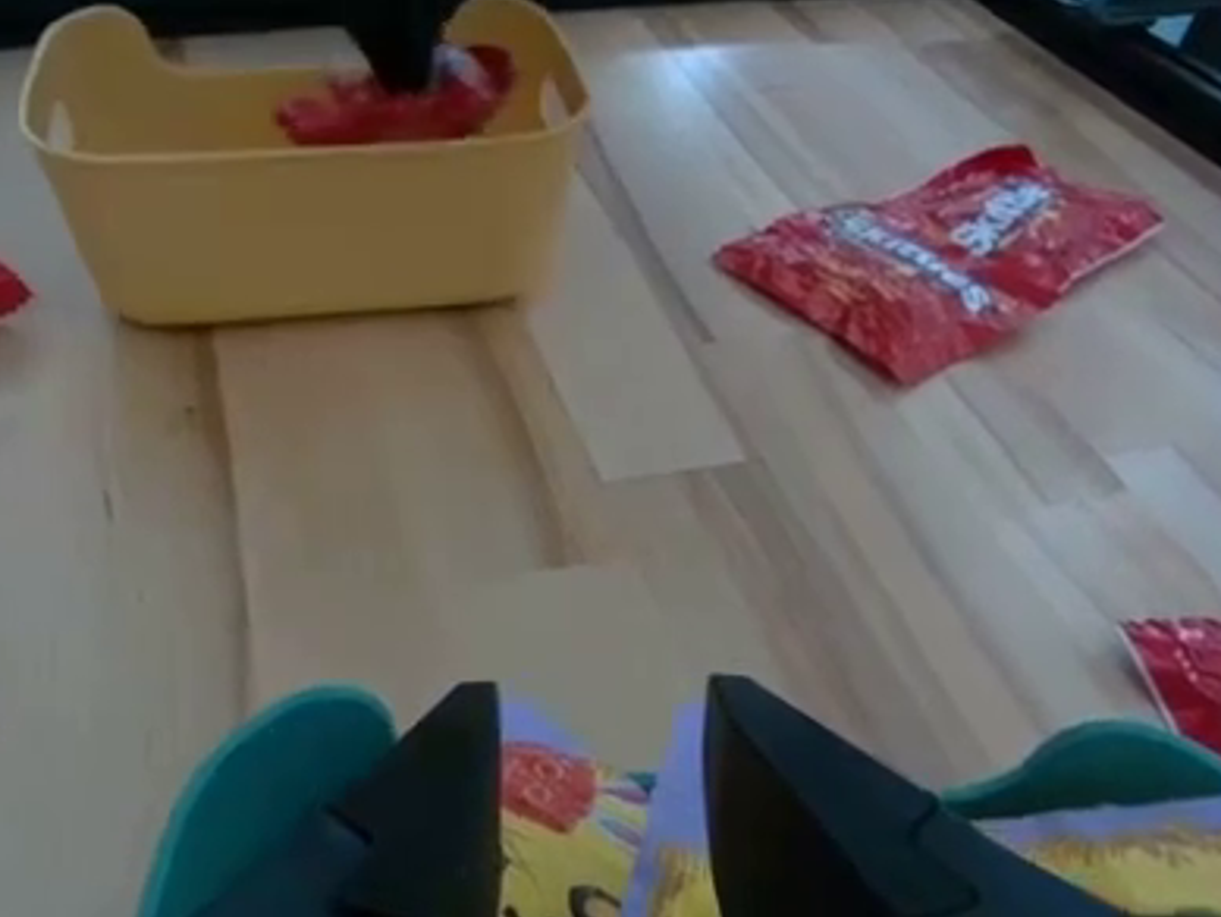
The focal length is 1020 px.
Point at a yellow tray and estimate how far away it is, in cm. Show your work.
Pixel: (236, 227)
Endpoints: (47, 168), (574, 151)
Span in the image = sqrt((574 - 47)**2 + (168 - 151)**2) = 527 px
Physical span ~ 13.5 cm
Depth = focal length * physical span / span in the image = 1020 * 13.5 / 527 = 26.1 cm
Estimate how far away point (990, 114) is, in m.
0.416
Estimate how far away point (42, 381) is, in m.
0.285
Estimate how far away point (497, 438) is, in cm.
27.4
